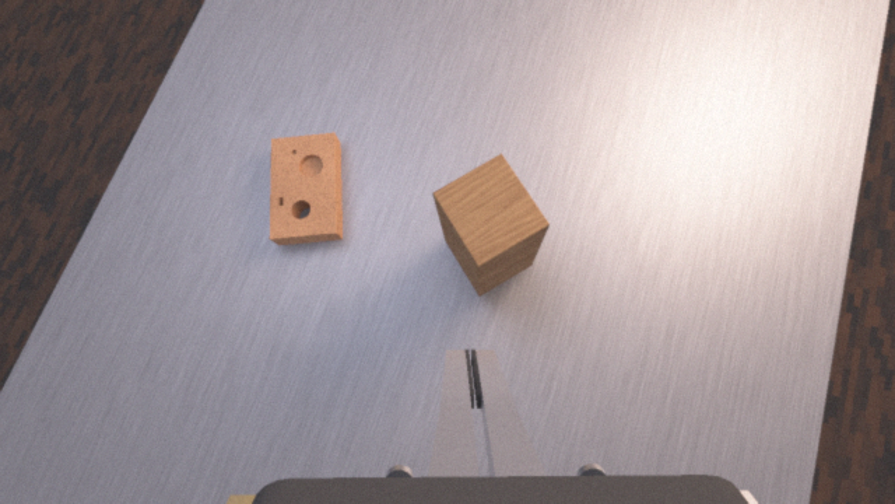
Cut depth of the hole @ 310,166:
0.7 cm
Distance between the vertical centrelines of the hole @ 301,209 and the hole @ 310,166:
4.9 cm
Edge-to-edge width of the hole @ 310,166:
2.6 cm
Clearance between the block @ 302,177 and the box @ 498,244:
11.1 cm
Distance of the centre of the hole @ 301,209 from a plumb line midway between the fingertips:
24.5 cm
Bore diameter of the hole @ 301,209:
2.1 cm
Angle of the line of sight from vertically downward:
15°
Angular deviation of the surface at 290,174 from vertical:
90°
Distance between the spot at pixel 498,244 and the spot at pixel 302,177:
25.8 cm
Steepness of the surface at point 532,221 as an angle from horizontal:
0°
